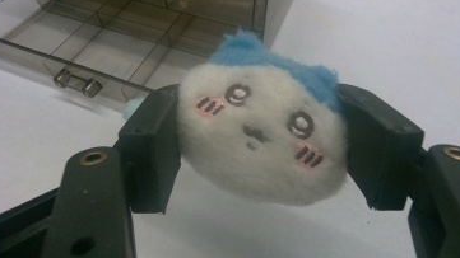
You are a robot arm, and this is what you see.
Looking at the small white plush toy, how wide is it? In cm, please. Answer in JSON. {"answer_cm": 5.2}
